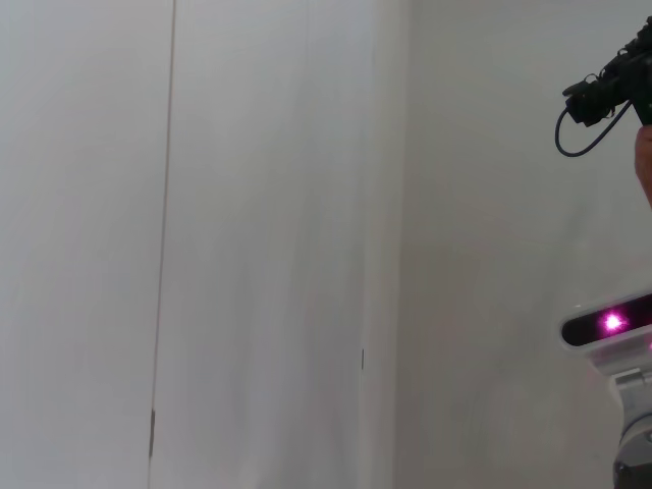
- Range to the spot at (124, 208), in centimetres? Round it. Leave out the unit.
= 53
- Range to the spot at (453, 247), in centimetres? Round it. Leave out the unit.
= 162
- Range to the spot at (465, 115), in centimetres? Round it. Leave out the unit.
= 165
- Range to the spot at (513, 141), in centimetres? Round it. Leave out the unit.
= 161
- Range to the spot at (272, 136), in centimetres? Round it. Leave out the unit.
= 82
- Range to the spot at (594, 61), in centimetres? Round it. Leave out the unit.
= 157
